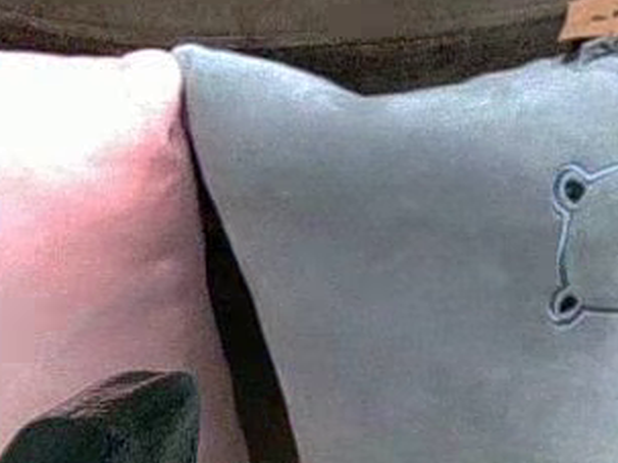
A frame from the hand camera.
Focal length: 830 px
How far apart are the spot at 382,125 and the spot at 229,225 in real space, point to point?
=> Roughly 9.5 cm.
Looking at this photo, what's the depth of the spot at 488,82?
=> Roughly 33.8 cm from the viewpoint.
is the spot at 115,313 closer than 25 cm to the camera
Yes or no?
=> no
